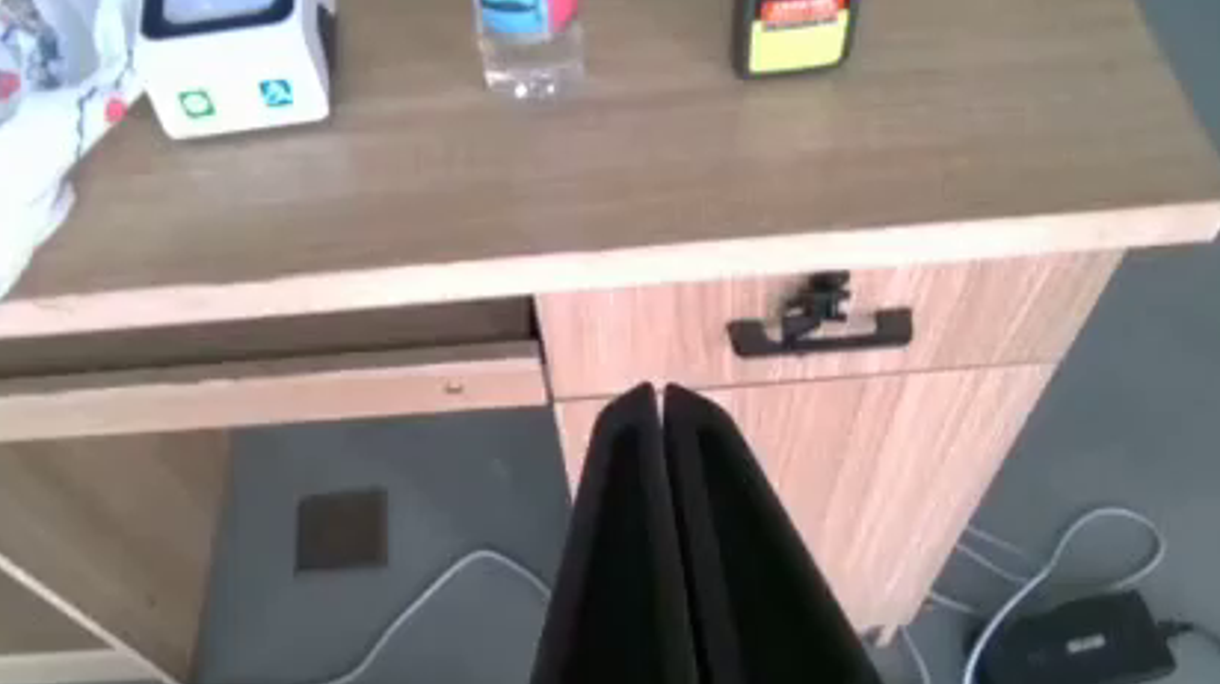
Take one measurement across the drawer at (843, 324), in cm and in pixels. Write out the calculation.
Real size ≈ 32.4 cm
Edge pixels: (547, 346), (1091, 306)
Size in pixels = √((1091 − 547)² + (346 − 306)²) = 545 px
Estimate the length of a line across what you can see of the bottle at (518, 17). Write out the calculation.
Real size ≈ 5.2 cm
Edge pixels: (478, 20), (576, 15)
Size in pixels = √((576 − 478)² + (20 − 15)²) = 98 px
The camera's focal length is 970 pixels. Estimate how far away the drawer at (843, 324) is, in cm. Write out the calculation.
Depth = focal length × real size / size in pixels = 970 × 32.4 / 545 = 57.7 cm
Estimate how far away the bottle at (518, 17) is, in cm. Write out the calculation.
Depth = focal length × real size / size in pixels = 970 × 5.2 / 98 = 51.5 cm
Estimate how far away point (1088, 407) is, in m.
1.358
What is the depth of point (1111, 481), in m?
1.293
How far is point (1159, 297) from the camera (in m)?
1.449
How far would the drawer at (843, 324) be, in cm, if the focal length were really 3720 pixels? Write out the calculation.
Depth = focal length × real size / size in pixels = 3720 × 32.4 / 545 = 221.2 cm
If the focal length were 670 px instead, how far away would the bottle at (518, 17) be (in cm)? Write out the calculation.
Depth = focal length × real size / size in pixels = 670 × 5.2 / 98 = 35.6 cm
